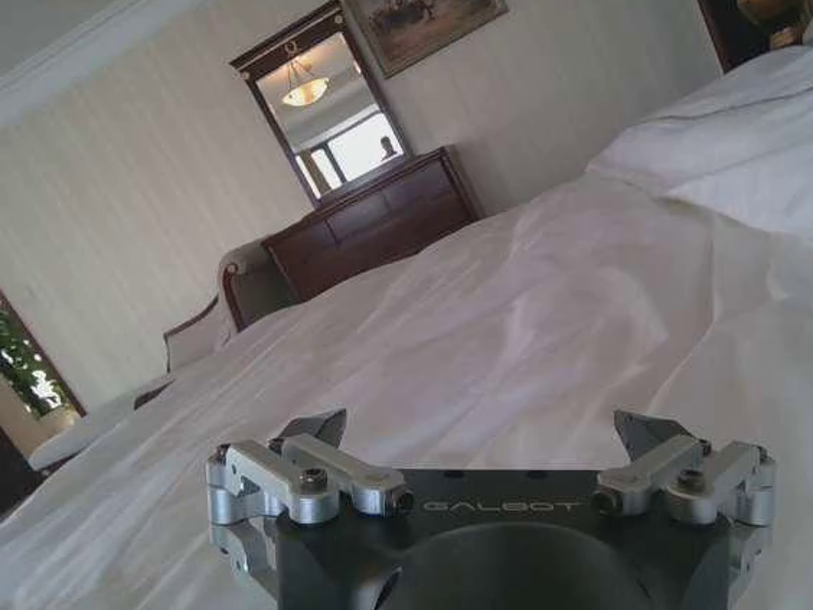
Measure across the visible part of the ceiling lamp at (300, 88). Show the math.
True span ≈ 23.8 cm
Opposite edges: (291, 105), (311, 70)
Span in the image = sqrt((311 - 291)^2 + (105 - 70)^2) = 40 px
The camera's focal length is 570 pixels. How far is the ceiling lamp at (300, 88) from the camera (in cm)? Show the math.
Distance from the camera = focal length * true span / span in the image = 570 * 23.8 / 40 = 339.1 cm
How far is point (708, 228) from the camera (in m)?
0.627
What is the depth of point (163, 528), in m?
0.515
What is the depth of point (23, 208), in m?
3.725
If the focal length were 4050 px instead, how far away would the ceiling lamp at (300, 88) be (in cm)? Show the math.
Distance from the camera = focal length * true span / span in the image = 4050 * 23.8 / 40 = 2409.8 cm
